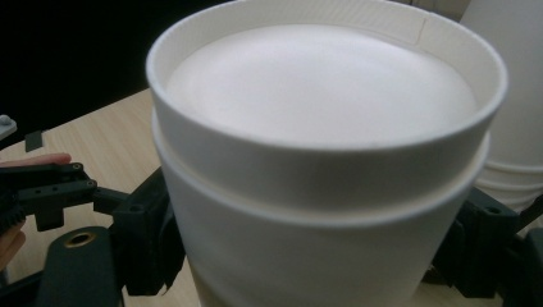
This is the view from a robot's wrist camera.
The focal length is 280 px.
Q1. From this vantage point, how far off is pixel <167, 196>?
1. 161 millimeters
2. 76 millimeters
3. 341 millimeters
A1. 2

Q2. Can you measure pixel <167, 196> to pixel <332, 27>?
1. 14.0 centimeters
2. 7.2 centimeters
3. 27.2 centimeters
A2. 2

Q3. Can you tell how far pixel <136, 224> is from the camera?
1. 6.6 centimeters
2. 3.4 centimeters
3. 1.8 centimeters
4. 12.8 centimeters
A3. 1

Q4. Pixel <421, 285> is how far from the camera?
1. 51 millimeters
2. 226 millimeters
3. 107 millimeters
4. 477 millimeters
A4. 2

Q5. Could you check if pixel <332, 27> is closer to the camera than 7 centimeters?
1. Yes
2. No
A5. 2

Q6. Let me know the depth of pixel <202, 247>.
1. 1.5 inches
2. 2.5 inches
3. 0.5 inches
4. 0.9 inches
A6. 2

